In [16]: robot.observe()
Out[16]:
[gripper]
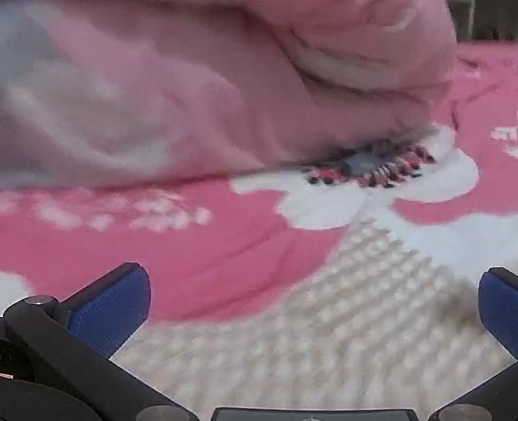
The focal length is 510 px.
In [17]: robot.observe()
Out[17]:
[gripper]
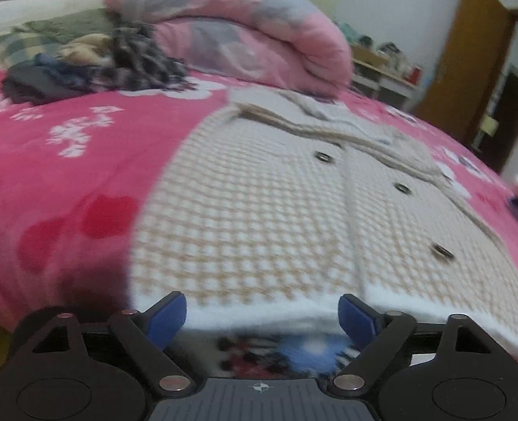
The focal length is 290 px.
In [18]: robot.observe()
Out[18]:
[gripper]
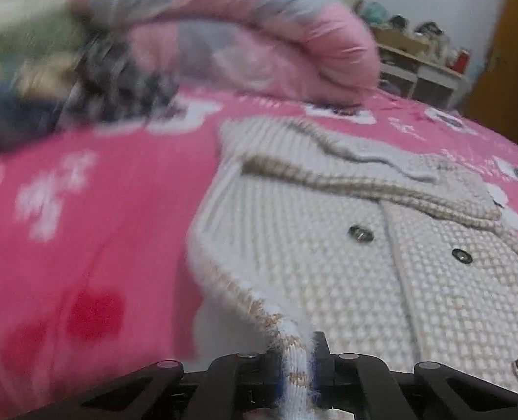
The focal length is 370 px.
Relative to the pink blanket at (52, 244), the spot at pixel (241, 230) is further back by 5.7cm.
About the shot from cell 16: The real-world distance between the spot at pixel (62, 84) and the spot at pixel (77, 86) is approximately 1.3cm.
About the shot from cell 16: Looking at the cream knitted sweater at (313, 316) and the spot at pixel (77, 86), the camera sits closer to the cream knitted sweater at (313, 316).
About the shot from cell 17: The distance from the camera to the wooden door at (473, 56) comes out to 182.7cm.
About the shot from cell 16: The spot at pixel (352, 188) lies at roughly 42.2cm from the camera.
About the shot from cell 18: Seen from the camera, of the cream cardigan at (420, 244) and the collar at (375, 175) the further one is the collar.
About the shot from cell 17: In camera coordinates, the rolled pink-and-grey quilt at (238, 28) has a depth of 72.7cm.
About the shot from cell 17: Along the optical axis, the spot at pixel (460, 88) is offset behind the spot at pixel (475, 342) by 194.2cm.
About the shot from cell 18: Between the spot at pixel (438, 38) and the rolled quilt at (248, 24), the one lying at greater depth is the spot at pixel (438, 38).
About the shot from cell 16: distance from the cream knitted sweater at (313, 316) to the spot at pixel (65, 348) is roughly 19.4cm
